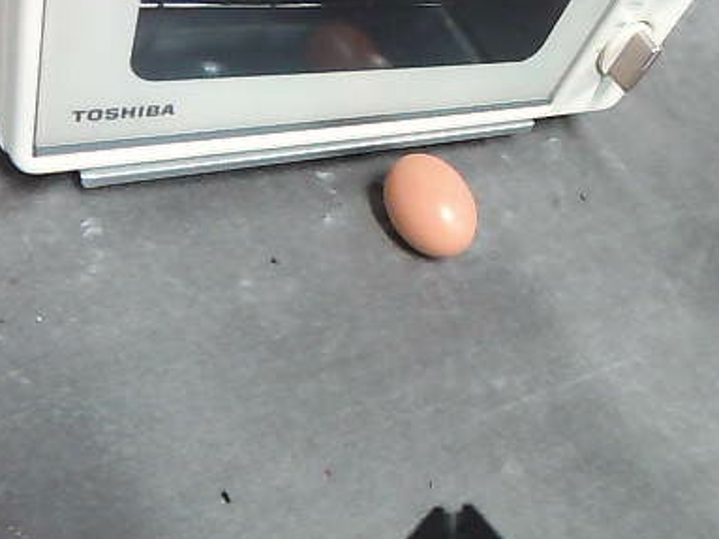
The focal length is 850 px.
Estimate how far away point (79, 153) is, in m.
0.353
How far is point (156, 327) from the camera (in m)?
0.360
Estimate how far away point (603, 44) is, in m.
0.490
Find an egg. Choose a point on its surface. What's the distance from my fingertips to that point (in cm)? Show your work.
Where the fingertips would meet: pixel (462, 529), depth ~ 12.3 cm
Egg: pixel (427, 192), depth ~ 42.8 cm
Forward = object depth - fingertip depth = 42.8 - 12.3 = 30.5 cm
Right of the fingertips ~ -1.5 cm
Down from the fingertips ~ -9.6 cm
Distance = sqrt(forward**2 + right**2 + down**2) = sqrt(30.5**2 + (-1.5)**2 + (-9.6)**2) = 32.0 cm
